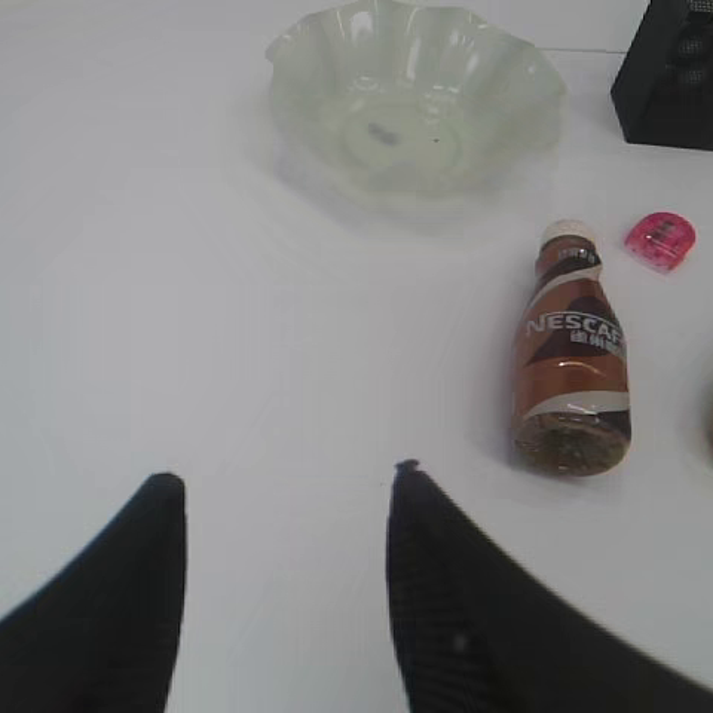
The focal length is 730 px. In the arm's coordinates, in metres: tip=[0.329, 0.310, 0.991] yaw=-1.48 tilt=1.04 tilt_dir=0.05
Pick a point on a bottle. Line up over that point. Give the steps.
Bottle: at (572, 394)
Where the gripper would land: below the picture
Offset right in the picture ≈ 0.156 m
Offset up in the picture ≈ 0.149 m
Picture right, in the arm's axes = (cos(yaw), sin(yaw)) = (cos(-1.48), sin(-1.48)) = (0.091, -0.996)
Picture up, in the arm's axes = (-sin(yaw), cos(yaw)) = (0.996, 0.091)
Move = offset right × picture right + offset up × picture up = 0.156 × (0.091, -0.996) + 0.149 × (0.996, 0.091) = (0.163, -0.142) m
Goal = tip + move = (0.329, 0.310) + (0.163, -0.142) = (0.492, 0.168) m
Length of the move = √(0.163² + (-0.142)²) = 0.216 m
Lined up before moving (within 0.02 m)? 0.216 ≥ 0.02, so no
